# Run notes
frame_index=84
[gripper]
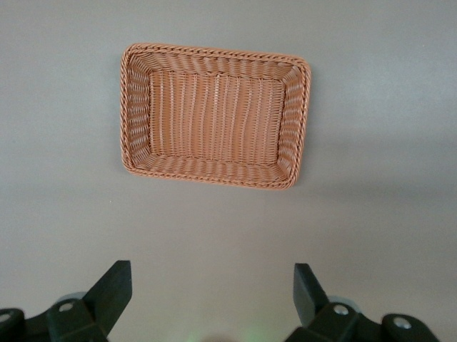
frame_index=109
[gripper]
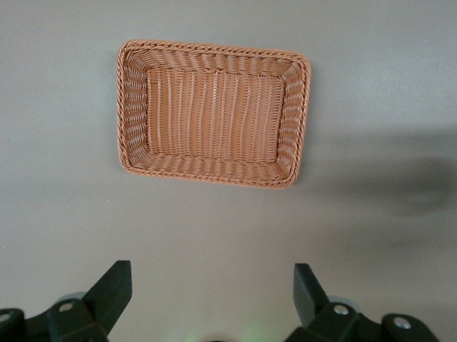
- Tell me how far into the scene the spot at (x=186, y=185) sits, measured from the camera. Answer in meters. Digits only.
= 0.598
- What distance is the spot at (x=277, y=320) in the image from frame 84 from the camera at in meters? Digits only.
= 0.663
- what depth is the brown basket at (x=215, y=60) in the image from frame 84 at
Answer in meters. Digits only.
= 0.505
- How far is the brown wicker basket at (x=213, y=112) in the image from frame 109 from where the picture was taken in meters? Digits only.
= 0.557
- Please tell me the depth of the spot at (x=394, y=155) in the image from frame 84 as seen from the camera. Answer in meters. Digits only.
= 0.568
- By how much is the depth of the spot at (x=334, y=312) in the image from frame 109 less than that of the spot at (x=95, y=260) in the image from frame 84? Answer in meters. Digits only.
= 0.551
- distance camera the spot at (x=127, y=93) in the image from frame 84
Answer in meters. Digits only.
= 0.517
